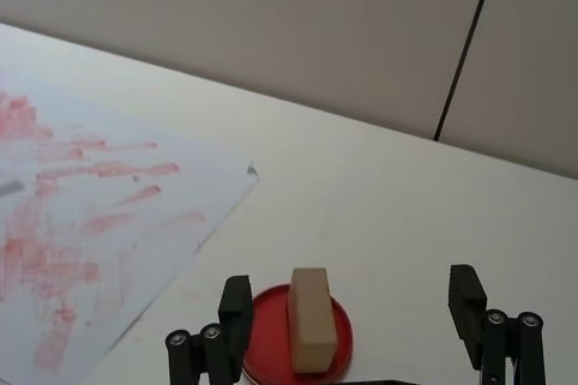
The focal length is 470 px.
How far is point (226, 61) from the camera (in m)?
0.48
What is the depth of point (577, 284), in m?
0.35
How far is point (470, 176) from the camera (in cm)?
42.7
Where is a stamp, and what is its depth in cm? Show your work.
Location: (313, 320)
Edges: (308, 267), (316, 374)
Apparent size = √((316 - 308)² + (374 - 267)²) = 107 px
Real size ≈ 5.5 cm
Depth = focal length × real size / apparent size = 470 × 5.5 / 107 = 24.2 cm
